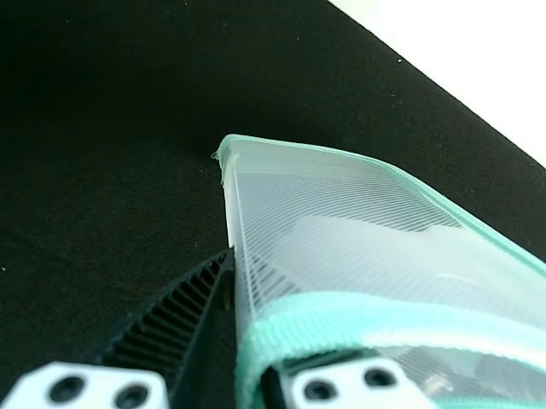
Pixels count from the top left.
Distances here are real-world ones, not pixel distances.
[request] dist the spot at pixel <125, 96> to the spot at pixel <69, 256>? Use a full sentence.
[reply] The straight-line distance between the spot at pixel <125, 96> and the spot at pixel <69, 256> is 10.5 cm.
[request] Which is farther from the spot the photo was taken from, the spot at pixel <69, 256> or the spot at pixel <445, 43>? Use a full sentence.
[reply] Comparing the spot at pixel <69, 256> with the spot at pixel <445, 43>, the object at greater depth is the spot at pixel <445, 43>.
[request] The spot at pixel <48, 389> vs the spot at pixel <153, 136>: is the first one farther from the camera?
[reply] No.
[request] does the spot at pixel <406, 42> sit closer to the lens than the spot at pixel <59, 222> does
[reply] No.
